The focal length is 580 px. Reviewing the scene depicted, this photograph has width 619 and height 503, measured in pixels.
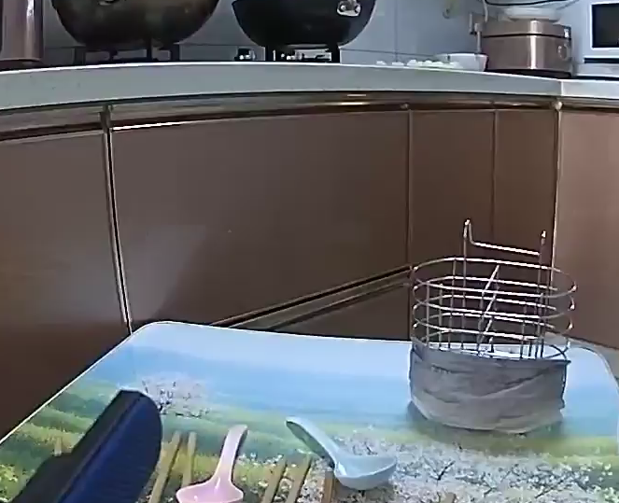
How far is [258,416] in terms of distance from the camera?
0.542 m

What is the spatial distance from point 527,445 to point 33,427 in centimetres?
47.0

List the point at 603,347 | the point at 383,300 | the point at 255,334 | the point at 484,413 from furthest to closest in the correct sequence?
1. the point at 603,347
2. the point at 383,300
3. the point at 255,334
4. the point at 484,413

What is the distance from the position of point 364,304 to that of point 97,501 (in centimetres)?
96.0

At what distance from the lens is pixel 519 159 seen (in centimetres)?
129.2

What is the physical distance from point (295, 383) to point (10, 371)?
37.6 centimetres

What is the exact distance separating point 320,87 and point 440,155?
13.25 inches

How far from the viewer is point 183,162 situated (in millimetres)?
768

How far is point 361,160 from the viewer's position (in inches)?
38.21

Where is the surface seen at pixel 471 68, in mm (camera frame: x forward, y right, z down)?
(1702, 506, -582)

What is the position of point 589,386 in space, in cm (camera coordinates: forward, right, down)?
(54.2, 29.1, 14.7)

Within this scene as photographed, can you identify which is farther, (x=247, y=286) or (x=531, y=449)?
(x=247, y=286)

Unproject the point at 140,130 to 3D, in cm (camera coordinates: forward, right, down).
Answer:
(71.8, -22.4, -15.5)

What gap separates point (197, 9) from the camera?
3.078ft

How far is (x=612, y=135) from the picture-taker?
126.5cm

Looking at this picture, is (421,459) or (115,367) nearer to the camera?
(421,459)

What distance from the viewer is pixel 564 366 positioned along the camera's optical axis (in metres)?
0.463

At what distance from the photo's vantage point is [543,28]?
1.636 meters

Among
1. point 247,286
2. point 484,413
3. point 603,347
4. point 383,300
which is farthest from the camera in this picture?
point 603,347

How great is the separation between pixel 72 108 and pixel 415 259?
2.309ft

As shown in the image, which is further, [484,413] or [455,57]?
[455,57]

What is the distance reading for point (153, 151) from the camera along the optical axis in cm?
73.6

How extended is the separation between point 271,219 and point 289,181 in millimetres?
67
